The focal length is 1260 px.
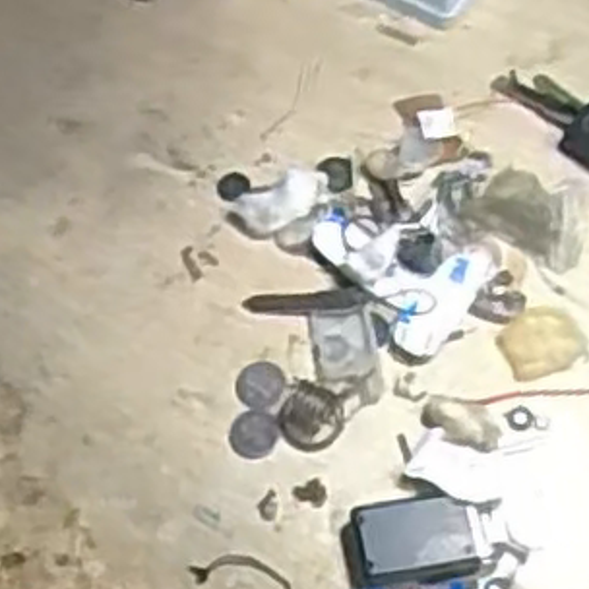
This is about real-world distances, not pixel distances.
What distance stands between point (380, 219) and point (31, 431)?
17.2 cm

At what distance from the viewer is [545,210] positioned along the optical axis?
1.739 feet

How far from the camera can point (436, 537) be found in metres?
0.47

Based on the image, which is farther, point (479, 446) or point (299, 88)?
point (299, 88)

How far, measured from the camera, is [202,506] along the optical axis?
1.611 feet

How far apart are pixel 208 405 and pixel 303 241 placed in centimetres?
8.6

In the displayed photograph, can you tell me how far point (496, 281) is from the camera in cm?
52.7

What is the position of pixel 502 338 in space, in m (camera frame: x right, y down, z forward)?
(0.085, 0.018, 0.516)

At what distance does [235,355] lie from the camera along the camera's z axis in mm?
520

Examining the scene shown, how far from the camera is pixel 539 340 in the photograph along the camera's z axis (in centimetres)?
51.4

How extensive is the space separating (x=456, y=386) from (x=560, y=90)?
14.9cm

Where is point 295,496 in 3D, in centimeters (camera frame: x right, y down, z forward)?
(0.0, 7.9, 49.1)

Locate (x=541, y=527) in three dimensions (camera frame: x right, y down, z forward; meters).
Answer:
(0.093, 0.088, 0.479)

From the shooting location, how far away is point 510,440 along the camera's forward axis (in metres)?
0.50

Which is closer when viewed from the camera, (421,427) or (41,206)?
(421,427)

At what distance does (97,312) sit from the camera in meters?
0.53

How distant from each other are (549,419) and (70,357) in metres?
0.20

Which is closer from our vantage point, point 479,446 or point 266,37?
point 479,446

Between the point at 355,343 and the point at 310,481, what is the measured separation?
0.06 meters

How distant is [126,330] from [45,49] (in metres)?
0.16

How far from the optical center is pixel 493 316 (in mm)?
522
